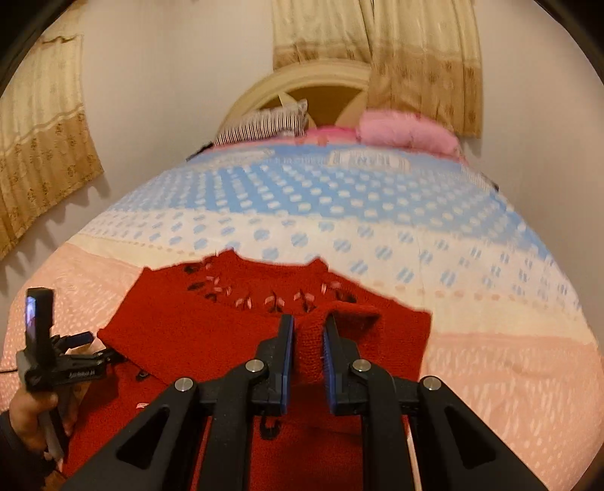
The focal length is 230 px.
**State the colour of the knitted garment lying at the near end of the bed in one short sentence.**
The knitted garment is red.

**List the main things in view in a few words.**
Bed, pillows, curtains, red sweater, grippers, hand

**What is the depth value of the surface at (422, 295)? (Unit: mm) A rough figure will do. Tell me briefly.**
Maybe 282 mm.

**Which one is more in the foreground, the pink pillow at pixel (408, 132) or the striped pillow at pixel (264, 125)? Tell me briefly.**
That would be the pink pillow.

**From this vantage point, how far off is the red knitted sweater at pixel (211, 336)? (Unit: mm) A rough figure will do. Tell me briefly.**
The depth is 232 mm.

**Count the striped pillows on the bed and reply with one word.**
One

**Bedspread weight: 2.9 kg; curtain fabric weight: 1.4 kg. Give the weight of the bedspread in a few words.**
2.9 kg

